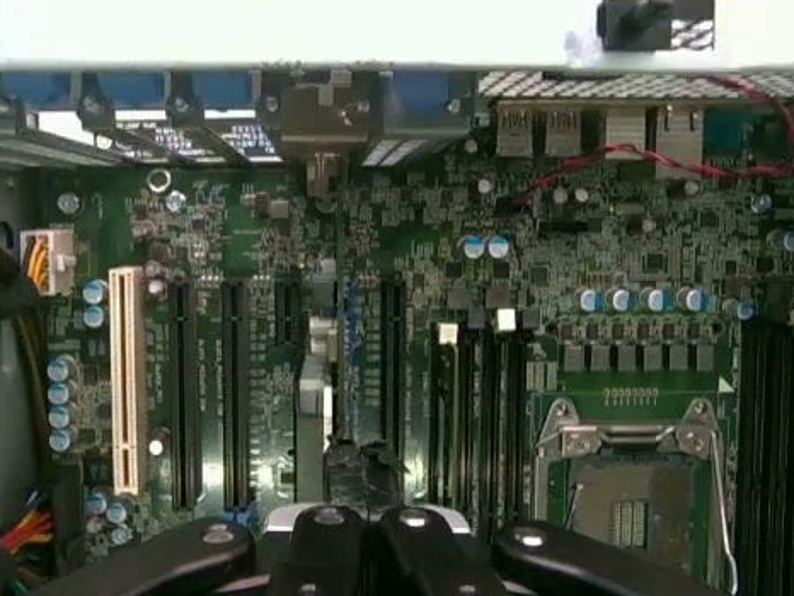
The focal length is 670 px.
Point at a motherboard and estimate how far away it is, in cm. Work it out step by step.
Pixel: (508, 317)
Endpoints: (50, 348), (752, 348)
Span in pixels = 752 - 50 = 702 px
Actual span ~ 27.6 cm
Distance = focal length * actual span / span in pixels = 670 * 27.6 / 702 = 26.3 cm
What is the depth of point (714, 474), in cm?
26.4
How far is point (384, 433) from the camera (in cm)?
26.3
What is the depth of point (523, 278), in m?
0.262
